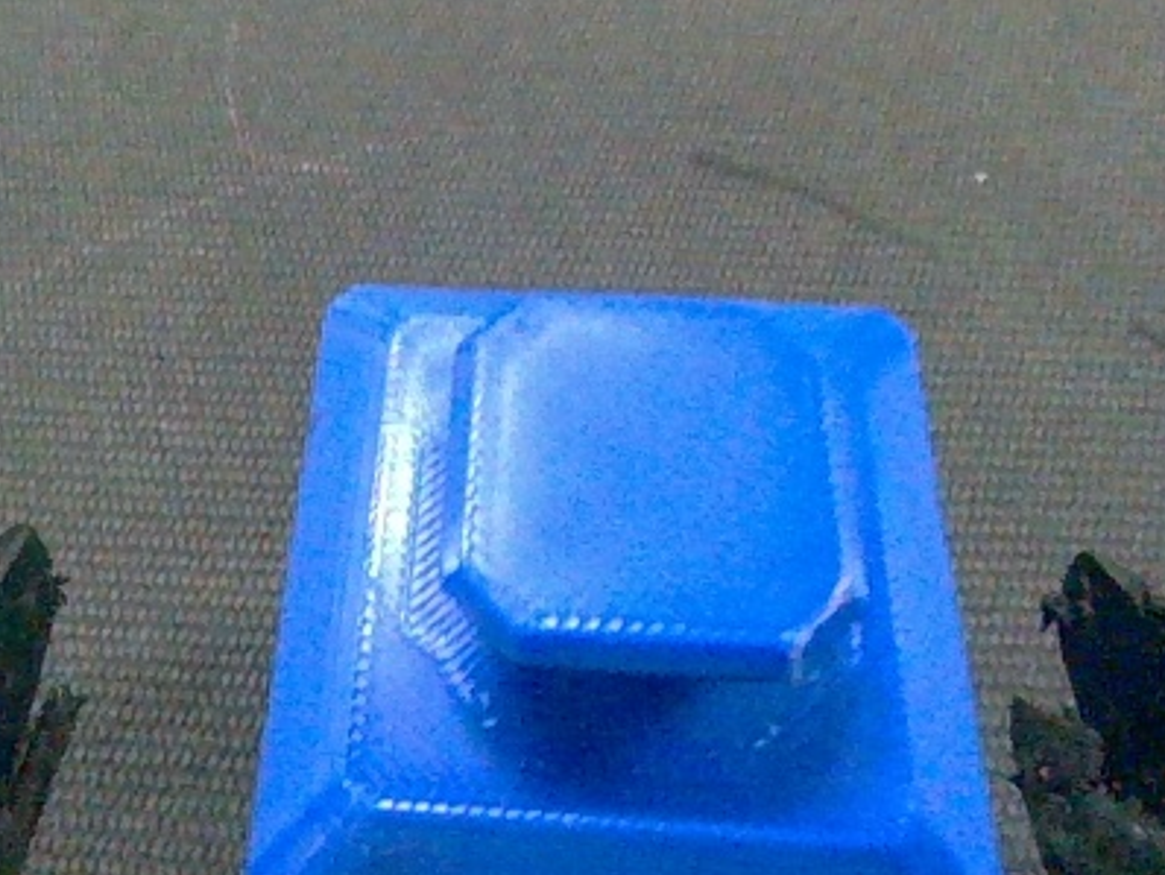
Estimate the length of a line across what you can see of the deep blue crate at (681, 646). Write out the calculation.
True size ≈ 4.5 cm
Opposite edges: (278, 629), (965, 658)
Apparent size = √((965 − 278)² + (658 − 629)²) = 688 px
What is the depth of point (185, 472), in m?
0.160
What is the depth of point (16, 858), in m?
0.089
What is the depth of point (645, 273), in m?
0.178
